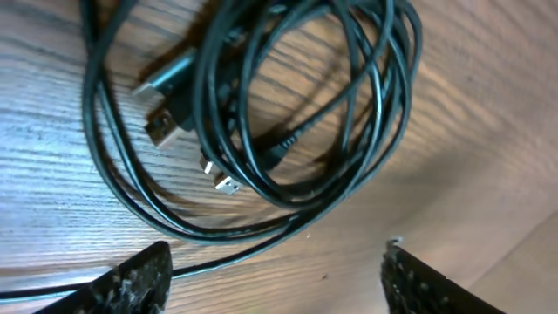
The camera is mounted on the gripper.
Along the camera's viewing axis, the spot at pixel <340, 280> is 29.9 centimetres out.
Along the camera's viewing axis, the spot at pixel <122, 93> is 10.4 centimetres out.
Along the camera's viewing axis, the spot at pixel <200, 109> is 10.3 centimetres out.
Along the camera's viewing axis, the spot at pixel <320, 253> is 24.4 centimetres out.
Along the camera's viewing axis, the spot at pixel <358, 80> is 13.2 centimetres out.
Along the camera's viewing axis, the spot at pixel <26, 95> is 9.2 centimetres out.
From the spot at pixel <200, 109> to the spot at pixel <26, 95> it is 5.6 centimetres.
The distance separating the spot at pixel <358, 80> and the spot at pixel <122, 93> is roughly 10.0 centimetres.
